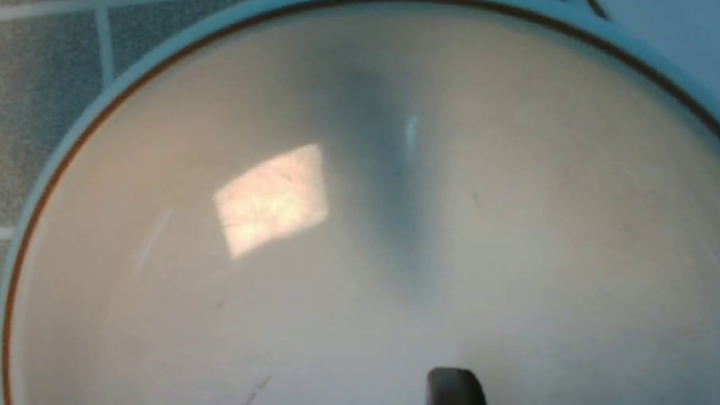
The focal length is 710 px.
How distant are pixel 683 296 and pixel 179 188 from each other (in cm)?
9.3

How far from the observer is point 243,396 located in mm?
141

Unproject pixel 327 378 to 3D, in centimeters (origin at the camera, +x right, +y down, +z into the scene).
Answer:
(-0.6, 3.5, 13.9)

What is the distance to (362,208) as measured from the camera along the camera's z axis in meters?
0.134

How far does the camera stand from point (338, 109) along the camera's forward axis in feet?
0.420

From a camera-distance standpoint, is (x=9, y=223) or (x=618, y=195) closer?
(x=618, y=195)

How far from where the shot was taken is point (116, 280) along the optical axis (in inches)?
5.54

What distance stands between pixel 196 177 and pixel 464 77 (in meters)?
0.053

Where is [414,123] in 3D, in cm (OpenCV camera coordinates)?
(0.9, -1.4, 12.7)

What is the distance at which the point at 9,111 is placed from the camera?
0.148m

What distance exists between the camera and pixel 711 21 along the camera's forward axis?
112 mm

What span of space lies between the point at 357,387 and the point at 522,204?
0.047 metres

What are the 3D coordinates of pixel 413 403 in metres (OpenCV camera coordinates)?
(0.010, 0.039, 0.137)

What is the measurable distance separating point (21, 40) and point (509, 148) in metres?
0.099

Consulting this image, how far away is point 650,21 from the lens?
0.112 meters

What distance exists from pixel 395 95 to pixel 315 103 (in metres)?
0.014

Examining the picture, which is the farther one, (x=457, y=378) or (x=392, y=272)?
(x=392, y=272)

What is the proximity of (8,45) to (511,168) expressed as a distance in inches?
4.06

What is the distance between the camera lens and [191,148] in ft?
0.435

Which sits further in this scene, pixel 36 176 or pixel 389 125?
pixel 36 176

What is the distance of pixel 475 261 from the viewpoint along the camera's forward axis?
0.437 feet
